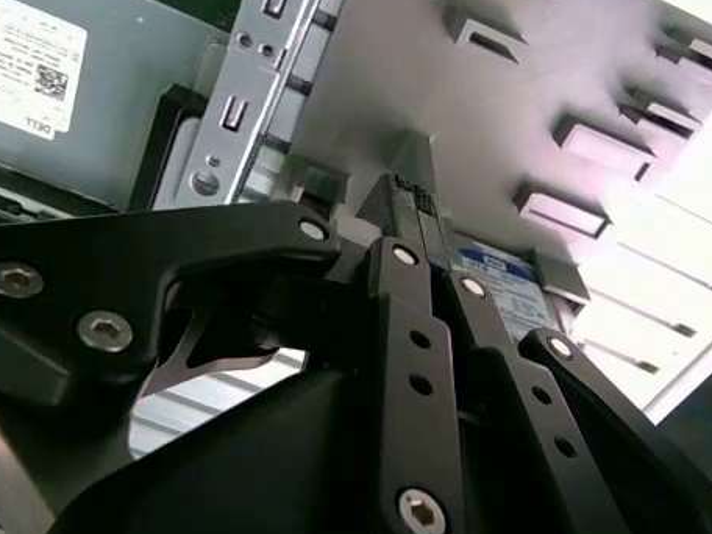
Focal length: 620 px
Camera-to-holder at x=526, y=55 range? Close to 13.2 inches.
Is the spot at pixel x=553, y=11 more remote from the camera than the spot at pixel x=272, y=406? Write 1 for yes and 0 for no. 1
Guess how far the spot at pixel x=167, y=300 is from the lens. Roughly 3.6 inches.
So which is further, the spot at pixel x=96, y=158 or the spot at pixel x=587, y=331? Probably the spot at pixel x=587, y=331.
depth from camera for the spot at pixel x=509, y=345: 4.5 inches from the camera.
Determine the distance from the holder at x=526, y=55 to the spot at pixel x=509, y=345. I get 10.5 inches.
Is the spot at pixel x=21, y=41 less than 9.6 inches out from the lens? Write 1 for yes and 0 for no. 1
